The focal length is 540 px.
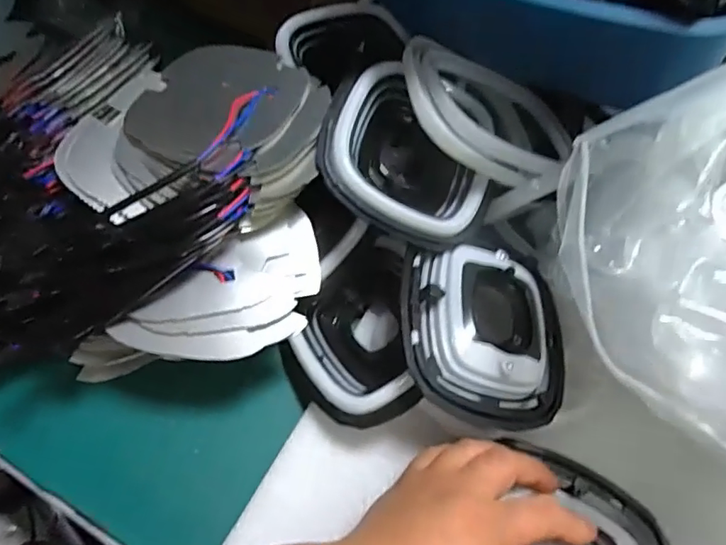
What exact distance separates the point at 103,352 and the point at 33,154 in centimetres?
15.3

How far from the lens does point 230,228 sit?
355 millimetres

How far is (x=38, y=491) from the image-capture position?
37.4 cm

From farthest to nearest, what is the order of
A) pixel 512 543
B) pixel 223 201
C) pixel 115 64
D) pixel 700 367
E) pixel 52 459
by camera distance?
pixel 115 64 > pixel 52 459 > pixel 223 201 > pixel 512 543 > pixel 700 367

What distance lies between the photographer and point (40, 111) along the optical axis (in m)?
0.41

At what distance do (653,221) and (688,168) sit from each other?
0.095ft

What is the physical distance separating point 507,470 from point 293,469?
0.15 m

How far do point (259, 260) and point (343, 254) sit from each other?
2.60 inches

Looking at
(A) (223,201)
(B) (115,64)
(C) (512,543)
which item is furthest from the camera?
(B) (115,64)

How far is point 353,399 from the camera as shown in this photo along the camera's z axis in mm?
360

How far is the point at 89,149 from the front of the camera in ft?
1.19

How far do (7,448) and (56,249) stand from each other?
0.15 m

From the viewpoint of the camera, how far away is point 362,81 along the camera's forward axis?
15.26 inches

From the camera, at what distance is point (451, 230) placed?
1.221ft

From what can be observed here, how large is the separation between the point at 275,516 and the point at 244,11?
50.6 centimetres

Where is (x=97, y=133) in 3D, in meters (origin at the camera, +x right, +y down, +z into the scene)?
(-0.182, -0.095, 0.370)

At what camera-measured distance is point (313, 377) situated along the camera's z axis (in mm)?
375

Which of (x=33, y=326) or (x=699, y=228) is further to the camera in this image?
(x=33, y=326)

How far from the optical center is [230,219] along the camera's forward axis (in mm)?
351

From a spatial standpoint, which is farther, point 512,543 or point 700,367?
point 512,543

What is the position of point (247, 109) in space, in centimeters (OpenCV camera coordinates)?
(-8.0, -11.2, 37.4)

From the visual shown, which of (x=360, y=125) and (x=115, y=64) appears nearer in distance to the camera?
(x=360, y=125)

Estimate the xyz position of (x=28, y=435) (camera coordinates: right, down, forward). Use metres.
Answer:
(-0.241, 0.117, 0.389)
